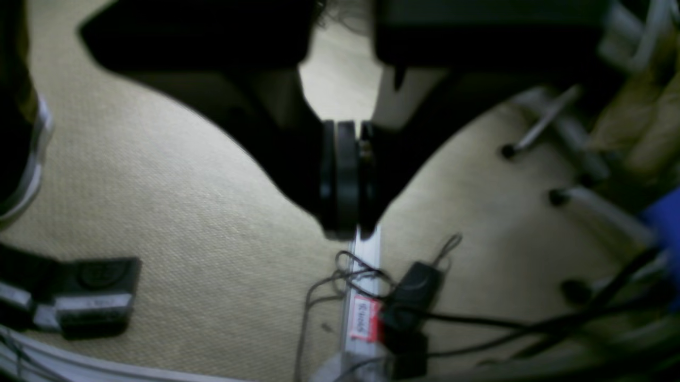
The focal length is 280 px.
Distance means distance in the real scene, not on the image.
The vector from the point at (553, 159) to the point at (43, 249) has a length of 179.2cm.
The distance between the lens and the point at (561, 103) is 133.2cm.
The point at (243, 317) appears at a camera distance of 52.4cm.
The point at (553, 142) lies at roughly 150.6cm from the camera.
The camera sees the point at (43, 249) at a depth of 48.5cm.
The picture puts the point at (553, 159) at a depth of 138.7cm.
